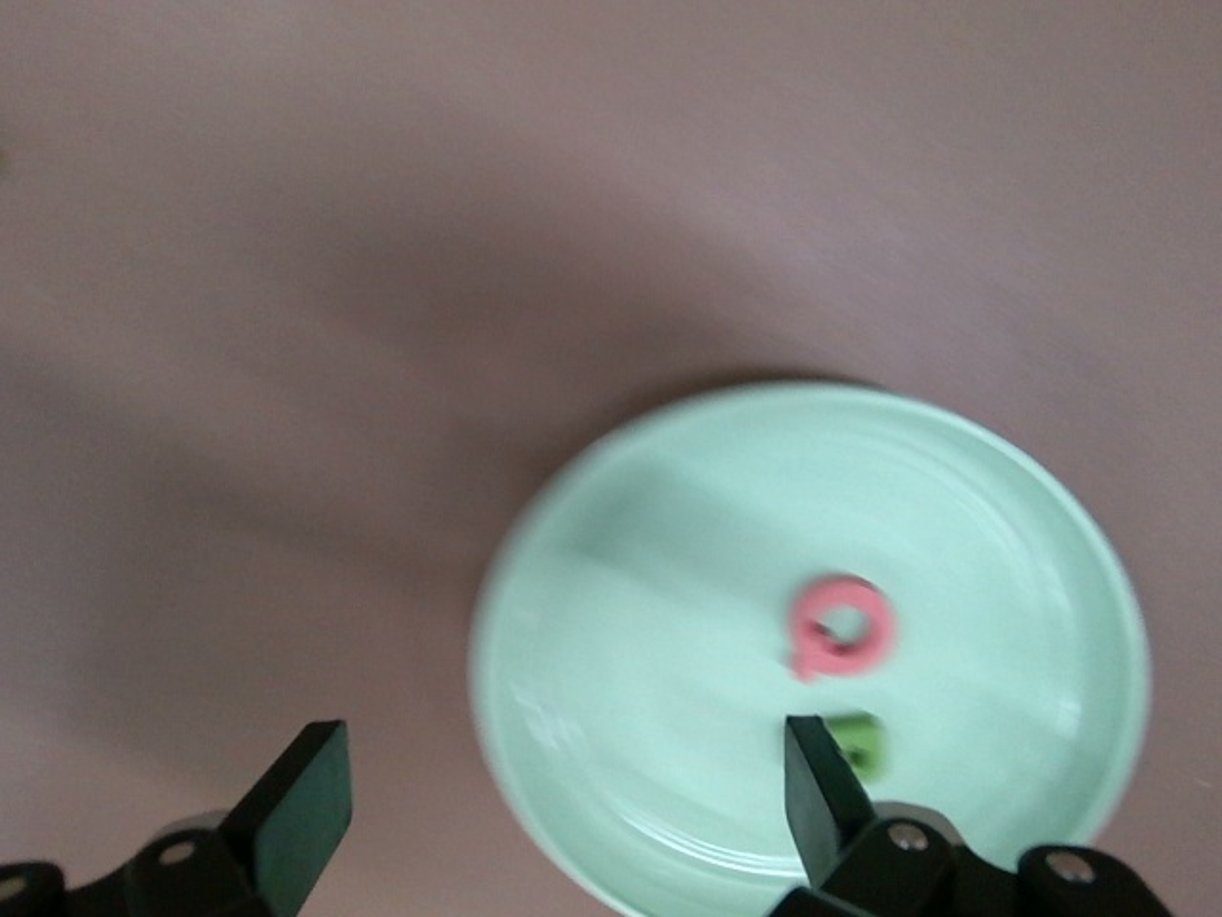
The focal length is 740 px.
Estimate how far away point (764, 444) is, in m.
0.221
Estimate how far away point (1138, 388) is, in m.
0.214
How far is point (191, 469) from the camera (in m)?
0.252
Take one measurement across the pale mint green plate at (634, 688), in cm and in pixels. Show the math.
True size ≈ 19.2 cm
Opposite edges: (475, 704), (1126, 578)
Size in pixels = √((1126 - 475)² + (704 - 578)²) = 663 px
